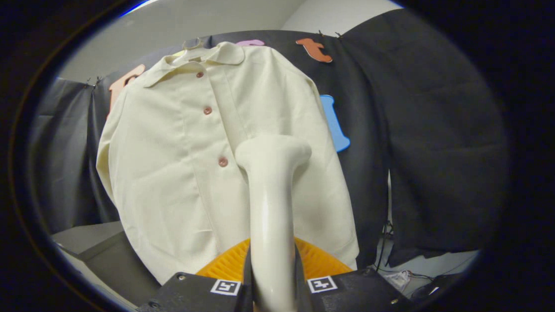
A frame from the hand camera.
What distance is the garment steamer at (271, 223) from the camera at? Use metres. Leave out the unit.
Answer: 0.115
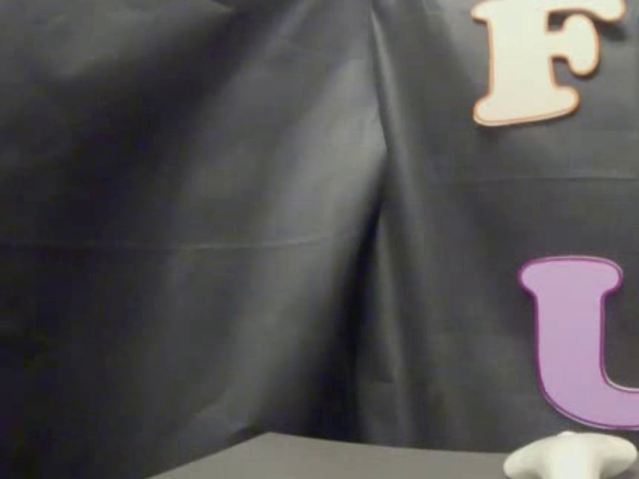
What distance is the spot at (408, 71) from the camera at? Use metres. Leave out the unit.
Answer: 0.814
